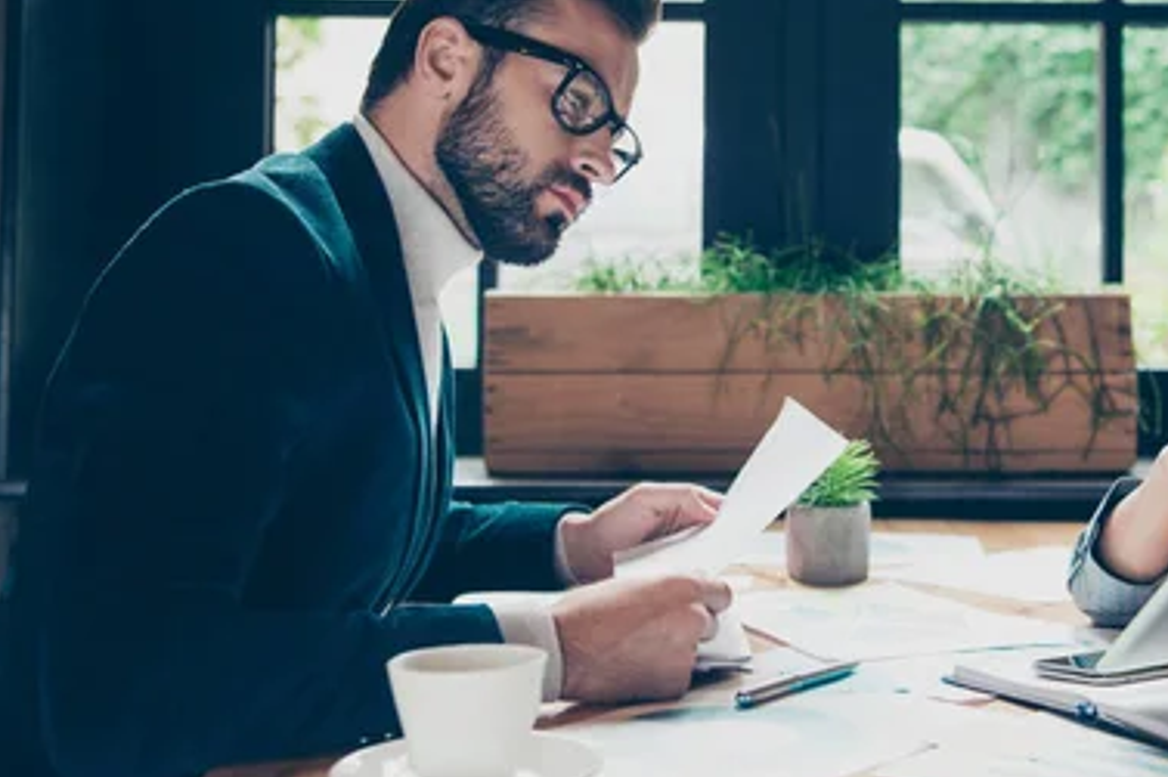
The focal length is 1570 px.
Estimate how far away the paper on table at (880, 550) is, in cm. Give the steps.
Edges: (746, 551), (983, 555)
Physical span across the view ≈ 29.8 cm
Span in the image = sqrt((983 - 746)^2 + (555 - 551)^2) = 237 px
Depth = focal length * physical span / span in the image = 1570 * 29.8 / 237 = 197.4 cm
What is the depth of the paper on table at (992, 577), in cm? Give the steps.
Edges: (893, 577), (1069, 564)
Physical span across the view ≈ 20.8 cm
Span in the image = sqrt((1069 - 893)^2 + (577 - 564)^2) = 176 px
Depth = focal length * physical span / span in the image = 1570 * 20.8 / 176 = 185.5 cm
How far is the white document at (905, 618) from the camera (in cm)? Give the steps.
Edges: (767, 637), (1060, 624)
Physical span across the view ≈ 29.8 cm
Span in the image = sqrt((1060 - 767)^2 + (637 - 624)^2) = 293 px
Depth = focal length * physical span / span in the image = 1570 * 29.8 / 293 = 159.7 cm
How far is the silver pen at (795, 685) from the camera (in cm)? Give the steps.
Edges: (734, 702), (857, 665)
Physical span across the view ≈ 11.1 cm
Span in the image = sqrt((857 - 734)^2 + (702 - 665)^2) = 128 px
Depth = focal length * physical span / span in the image = 1570 * 11.1 / 128 = 136.1 cm
